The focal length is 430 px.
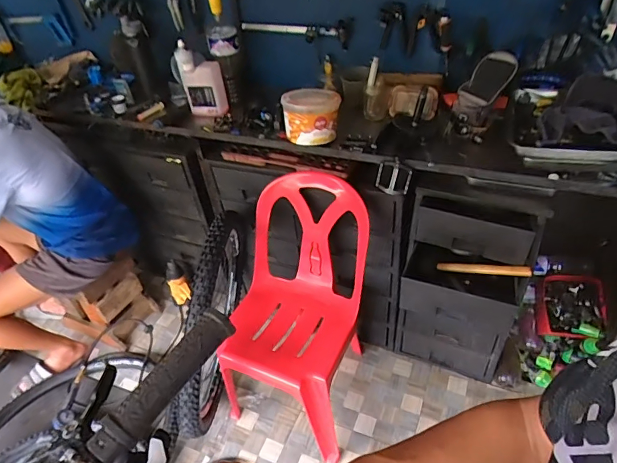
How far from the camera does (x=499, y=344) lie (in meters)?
1.449

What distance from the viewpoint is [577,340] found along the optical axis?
56.06 inches

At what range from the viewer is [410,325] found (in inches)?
60.01

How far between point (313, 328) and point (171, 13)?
51.05 inches

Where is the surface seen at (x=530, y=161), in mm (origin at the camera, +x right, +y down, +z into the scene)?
(534, -170, 1027)

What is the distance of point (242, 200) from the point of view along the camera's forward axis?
61.42 inches

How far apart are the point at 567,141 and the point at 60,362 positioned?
6.231 feet

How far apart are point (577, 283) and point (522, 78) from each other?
0.731 m

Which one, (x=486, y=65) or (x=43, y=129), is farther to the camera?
(x=43, y=129)

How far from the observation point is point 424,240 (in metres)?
1.267

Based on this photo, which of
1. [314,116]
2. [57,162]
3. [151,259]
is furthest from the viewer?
[151,259]

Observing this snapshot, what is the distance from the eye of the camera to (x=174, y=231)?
5.997ft

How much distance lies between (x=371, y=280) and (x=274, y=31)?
95.4cm

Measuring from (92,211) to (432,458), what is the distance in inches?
56.96

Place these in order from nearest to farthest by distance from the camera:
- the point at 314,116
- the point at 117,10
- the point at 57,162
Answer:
the point at 314,116, the point at 57,162, the point at 117,10

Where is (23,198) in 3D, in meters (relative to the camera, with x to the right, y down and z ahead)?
(-0.906, -0.104, 1.351)

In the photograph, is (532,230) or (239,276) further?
(239,276)

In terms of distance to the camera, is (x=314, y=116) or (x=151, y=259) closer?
(x=314, y=116)

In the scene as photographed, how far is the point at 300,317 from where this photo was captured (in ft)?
4.555

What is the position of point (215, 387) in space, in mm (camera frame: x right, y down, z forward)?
(-336, 562, 1533)

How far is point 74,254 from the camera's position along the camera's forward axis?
1.515 meters

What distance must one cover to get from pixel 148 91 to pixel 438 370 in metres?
1.537

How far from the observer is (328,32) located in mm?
1478
